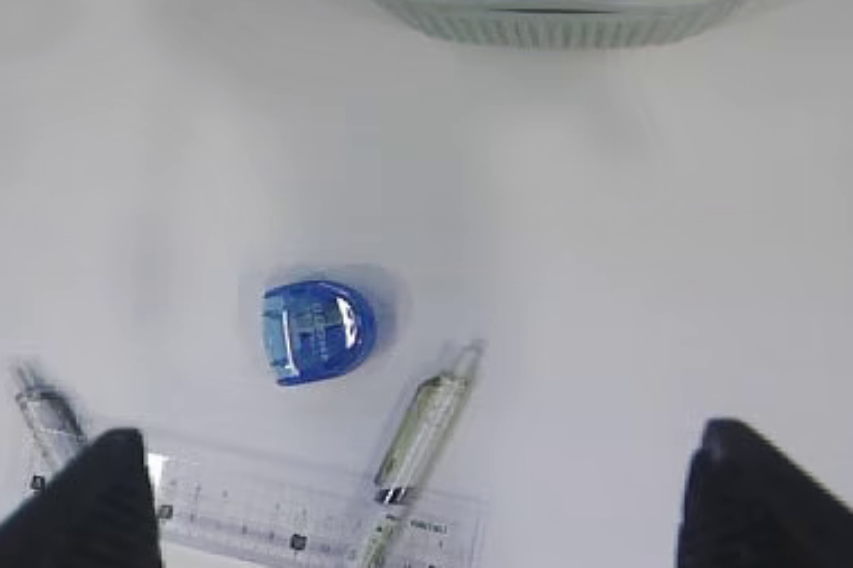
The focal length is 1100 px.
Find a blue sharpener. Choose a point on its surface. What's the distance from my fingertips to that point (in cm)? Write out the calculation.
Where the fingertips would meet: pixel (411, 455), depth: about 12.1 cm
Blue sharpener: pixel (319, 324), depth: about 39.7 cm
Ahead = object depth - fingertip depth = 39.7 - 12.1 = 27.6 cm
Right of the fingertips: about -3.6 cm
Down from the fingertips: about 1.1 cm
Distance = sqrt(ahead^2 + right^2 + down^2) = sqrt(27.6^2 + (-3.6)^2 + 1.1^2) = 27.9 cm
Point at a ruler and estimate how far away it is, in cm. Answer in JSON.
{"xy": [279, 512], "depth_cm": 40.7}
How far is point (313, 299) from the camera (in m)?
0.399
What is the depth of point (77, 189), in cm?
43.5
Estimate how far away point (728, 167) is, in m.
0.401
